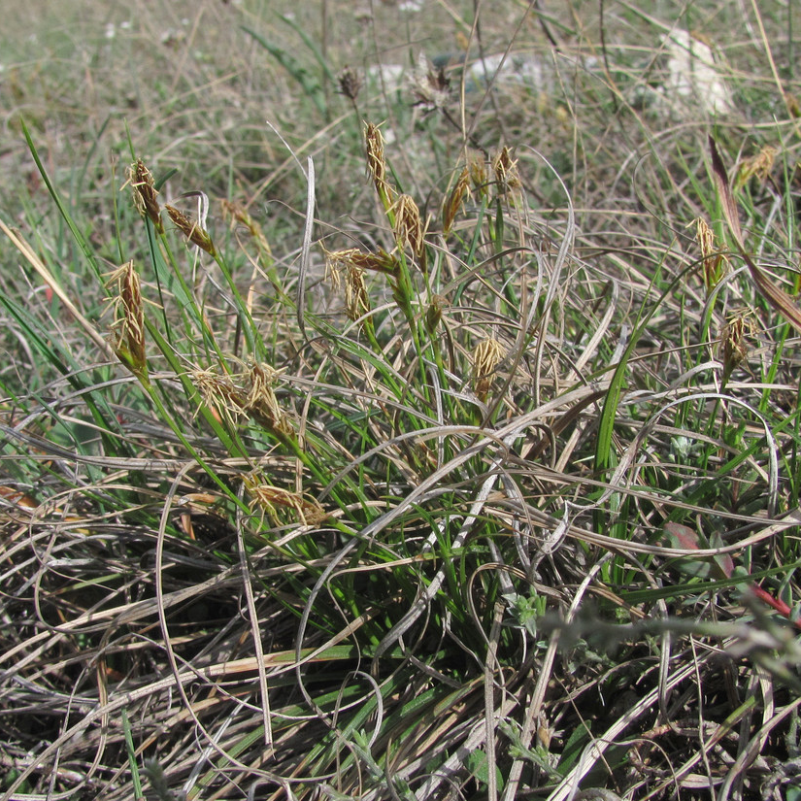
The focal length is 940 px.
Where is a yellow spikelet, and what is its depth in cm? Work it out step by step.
Location: (128, 319)
Opposite edges: (123, 264), (141, 381)
Apparent size = sqrt((141 - 123)**2 + (381 - 264)**2) = 118 px
Real size ~ 1.9 cm
Distance from the camera = focal length * real size / apparent size = 940 * 1.9 / 118 = 15.1 cm
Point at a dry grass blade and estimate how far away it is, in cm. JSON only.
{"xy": [3, 227], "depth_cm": 17.0}
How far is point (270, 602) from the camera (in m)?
0.21
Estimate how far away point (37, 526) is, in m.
0.22
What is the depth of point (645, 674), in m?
0.18
